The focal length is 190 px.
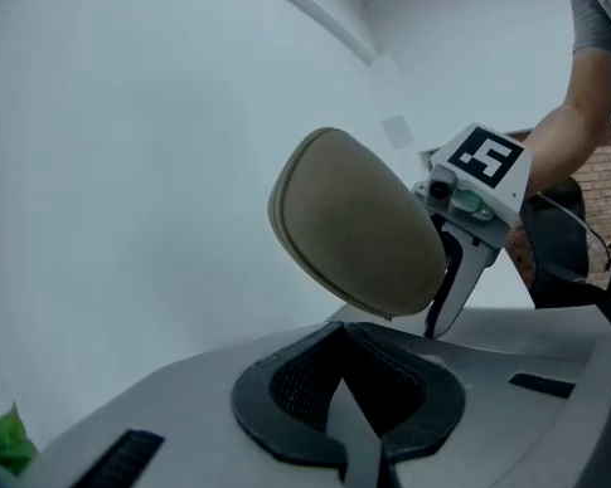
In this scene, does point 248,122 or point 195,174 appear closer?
point 195,174

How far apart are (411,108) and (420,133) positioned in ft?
0.63

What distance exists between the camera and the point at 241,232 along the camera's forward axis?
432 mm

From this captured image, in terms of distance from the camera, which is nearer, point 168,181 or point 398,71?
point 168,181

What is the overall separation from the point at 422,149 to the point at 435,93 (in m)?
0.41

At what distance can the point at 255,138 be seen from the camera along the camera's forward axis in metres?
0.45

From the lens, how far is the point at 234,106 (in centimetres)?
40.3

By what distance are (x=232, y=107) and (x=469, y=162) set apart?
50.4 centimetres

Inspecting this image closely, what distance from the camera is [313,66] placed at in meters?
0.58

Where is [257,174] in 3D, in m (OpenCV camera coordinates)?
(-0.122, -0.171, 0.457)

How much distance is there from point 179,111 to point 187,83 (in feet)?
0.25

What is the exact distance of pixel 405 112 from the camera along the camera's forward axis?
0.99 m

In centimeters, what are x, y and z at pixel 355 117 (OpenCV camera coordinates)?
(22.6, -61.1, 78.2)

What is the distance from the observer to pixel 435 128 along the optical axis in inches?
35.98

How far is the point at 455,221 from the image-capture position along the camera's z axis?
13.3 cm

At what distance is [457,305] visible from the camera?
0.370ft

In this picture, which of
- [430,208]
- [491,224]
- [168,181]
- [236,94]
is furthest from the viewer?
[236,94]

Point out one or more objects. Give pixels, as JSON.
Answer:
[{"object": "pouch", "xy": [353, 240]}]
